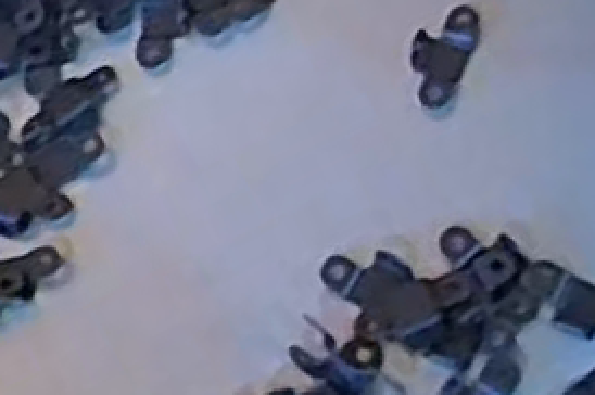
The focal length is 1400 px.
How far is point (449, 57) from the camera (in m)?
0.42
